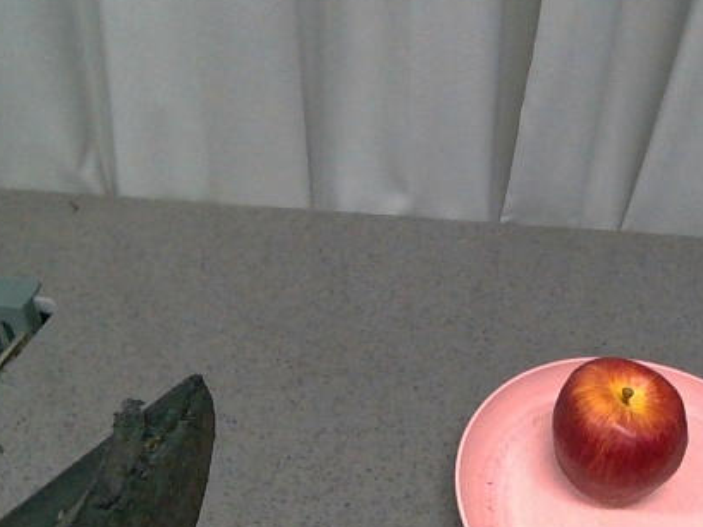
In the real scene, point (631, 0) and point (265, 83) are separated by 339 mm, point to point.
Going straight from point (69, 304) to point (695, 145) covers 577 mm.
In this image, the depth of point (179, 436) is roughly 87 mm.
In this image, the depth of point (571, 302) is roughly 587 mm.
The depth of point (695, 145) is 619 mm.
